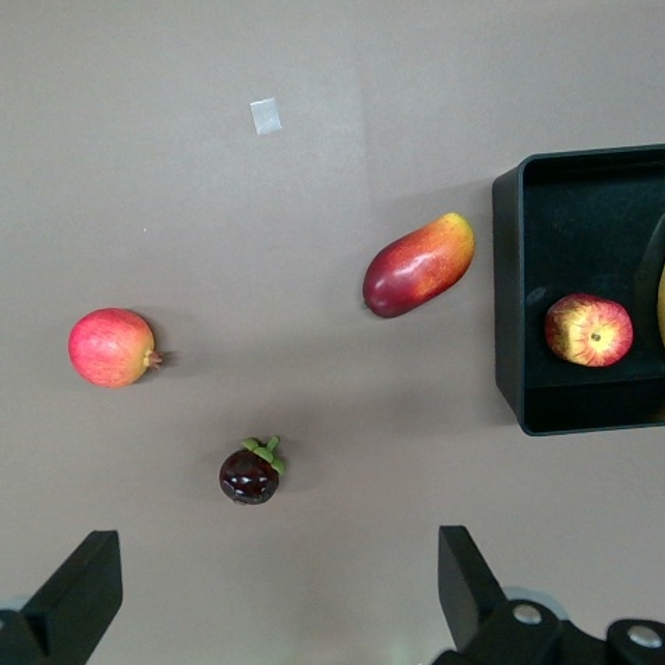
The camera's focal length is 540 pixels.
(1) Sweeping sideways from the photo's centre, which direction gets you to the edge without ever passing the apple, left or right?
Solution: Left
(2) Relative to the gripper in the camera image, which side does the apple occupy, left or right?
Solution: Right
